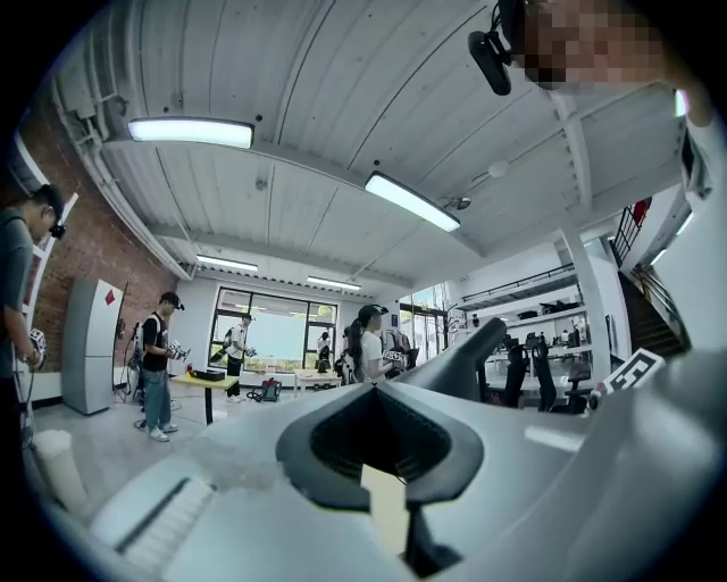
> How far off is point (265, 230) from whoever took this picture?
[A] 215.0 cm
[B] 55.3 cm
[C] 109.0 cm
[A] 215.0 cm
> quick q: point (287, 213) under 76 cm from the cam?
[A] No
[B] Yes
[A] No
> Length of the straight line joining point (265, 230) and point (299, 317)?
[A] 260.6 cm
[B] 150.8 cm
[A] 260.6 cm
